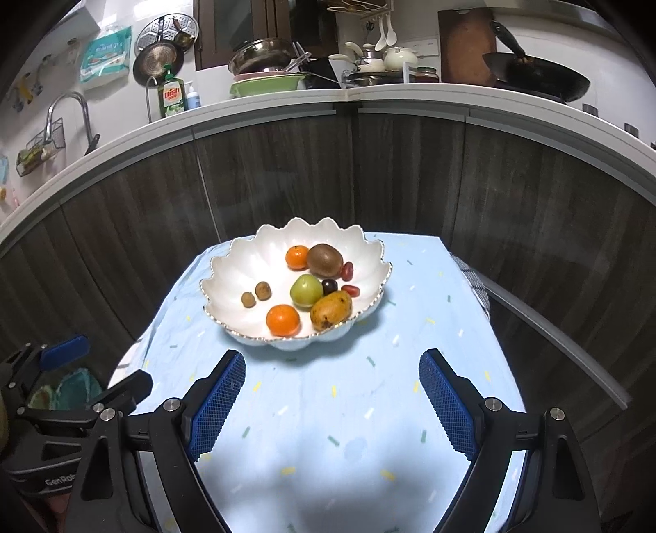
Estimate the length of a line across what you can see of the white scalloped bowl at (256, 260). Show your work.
Physical size ≈ 26.7 cm
Edges: (205, 304), (389, 263)
Apparent size = sqrt((389 - 205)^2 + (304 - 263)^2) = 189 px
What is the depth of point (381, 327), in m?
0.344
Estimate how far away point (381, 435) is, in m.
0.225
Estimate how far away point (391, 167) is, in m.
0.592
